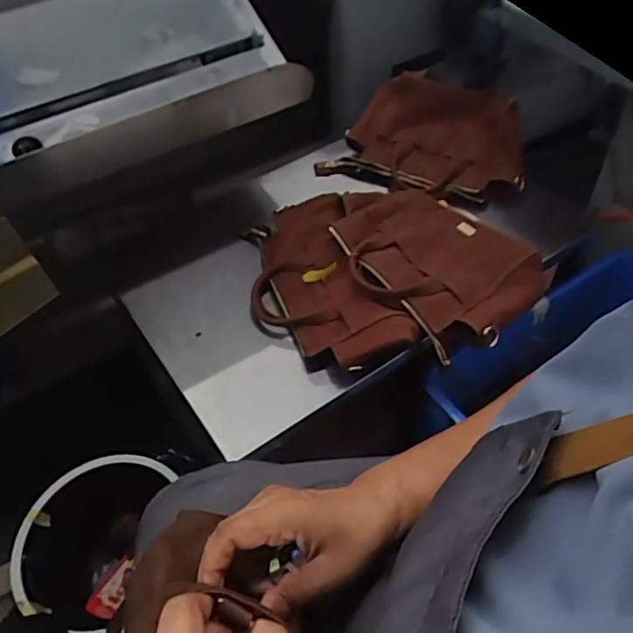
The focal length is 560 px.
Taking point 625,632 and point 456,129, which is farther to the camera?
point 456,129

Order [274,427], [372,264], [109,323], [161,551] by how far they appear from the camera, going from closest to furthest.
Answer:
1. [161,551]
2. [274,427]
3. [372,264]
4. [109,323]

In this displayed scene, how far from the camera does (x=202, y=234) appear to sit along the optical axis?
3.685 ft

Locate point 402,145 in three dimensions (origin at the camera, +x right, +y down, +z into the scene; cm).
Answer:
(15.0, -29.8, 98.2)

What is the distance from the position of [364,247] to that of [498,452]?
1.691ft

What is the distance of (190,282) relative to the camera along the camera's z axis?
2.828 ft

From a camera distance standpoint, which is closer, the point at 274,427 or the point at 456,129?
the point at 274,427

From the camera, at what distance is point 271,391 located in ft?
2.428

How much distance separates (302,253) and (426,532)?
0.581m

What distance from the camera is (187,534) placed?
413 mm

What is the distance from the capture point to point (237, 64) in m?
0.879

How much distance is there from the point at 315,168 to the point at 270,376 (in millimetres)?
437

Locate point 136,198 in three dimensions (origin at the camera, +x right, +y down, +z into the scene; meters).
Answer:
(-0.369, -0.241, 1.157)

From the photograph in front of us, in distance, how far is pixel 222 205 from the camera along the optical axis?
3.495 feet

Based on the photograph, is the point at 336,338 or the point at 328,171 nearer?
the point at 336,338

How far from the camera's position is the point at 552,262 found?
858 mm

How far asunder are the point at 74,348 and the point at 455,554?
94.1 cm

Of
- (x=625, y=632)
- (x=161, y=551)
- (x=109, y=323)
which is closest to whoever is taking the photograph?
(x=625, y=632)

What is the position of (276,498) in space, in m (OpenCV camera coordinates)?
(-0.026, 0.120, 0.370)

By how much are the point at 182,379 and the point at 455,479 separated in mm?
561

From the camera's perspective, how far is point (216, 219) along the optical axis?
3.568 feet

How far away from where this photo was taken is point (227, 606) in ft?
1.047

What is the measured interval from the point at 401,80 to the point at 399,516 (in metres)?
0.860
